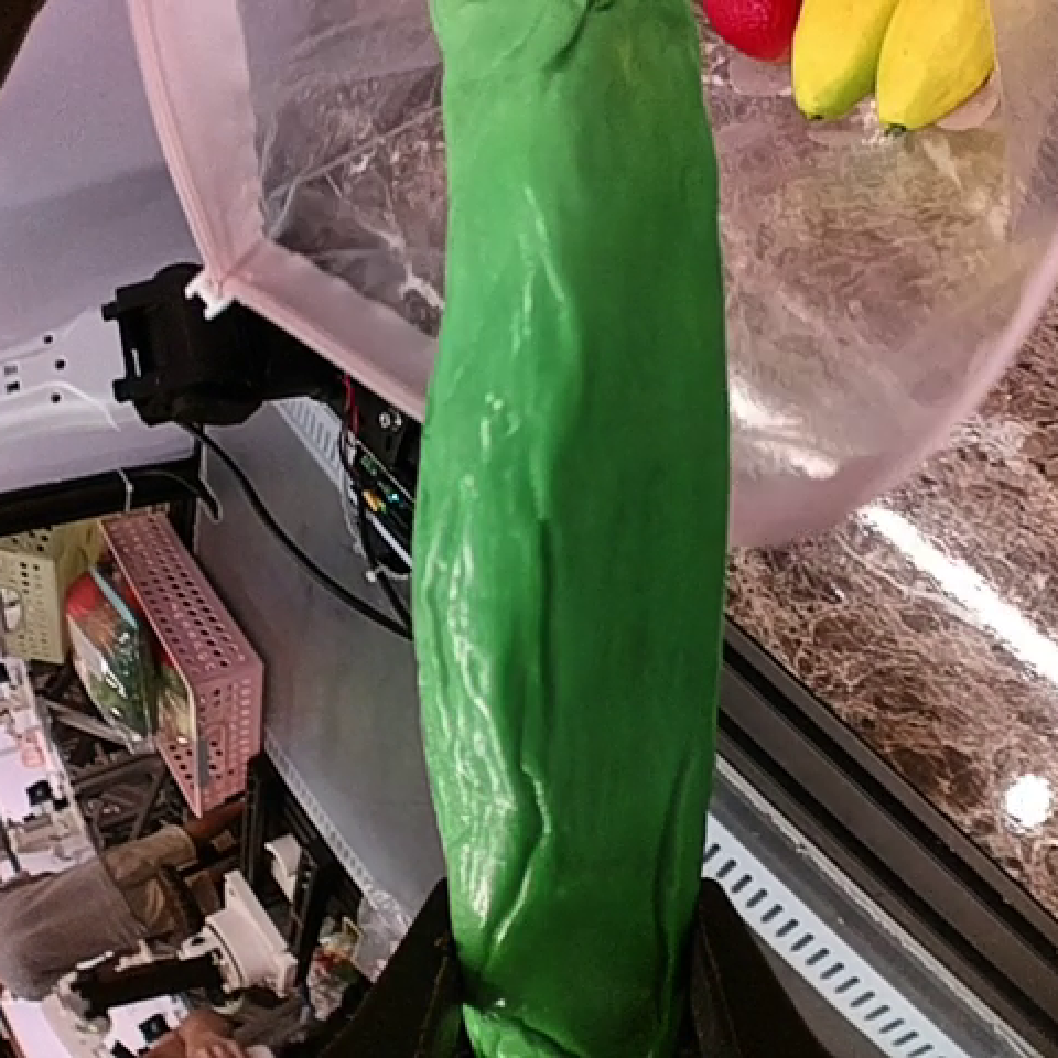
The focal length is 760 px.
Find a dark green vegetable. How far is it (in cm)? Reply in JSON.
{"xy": [576, 463], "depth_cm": 6.5}
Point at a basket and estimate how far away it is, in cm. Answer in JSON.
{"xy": [208, 649], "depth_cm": 63.9}
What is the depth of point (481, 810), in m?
0.068
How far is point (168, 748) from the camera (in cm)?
72.7
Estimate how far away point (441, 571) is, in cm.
6.9
